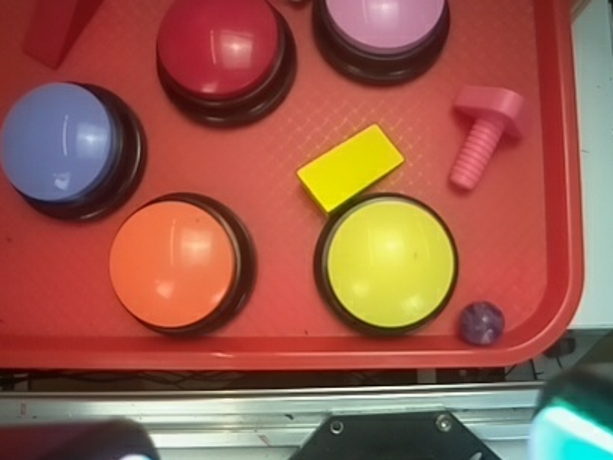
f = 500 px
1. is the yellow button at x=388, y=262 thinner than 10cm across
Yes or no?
yes
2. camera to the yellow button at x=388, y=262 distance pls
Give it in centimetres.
about 27.9cm
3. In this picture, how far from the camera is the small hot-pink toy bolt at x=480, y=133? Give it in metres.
about 0.295m
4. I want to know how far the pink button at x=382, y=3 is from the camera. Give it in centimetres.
about 28.9cm
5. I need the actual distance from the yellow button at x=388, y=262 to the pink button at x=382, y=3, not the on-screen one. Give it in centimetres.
about 15.4cm
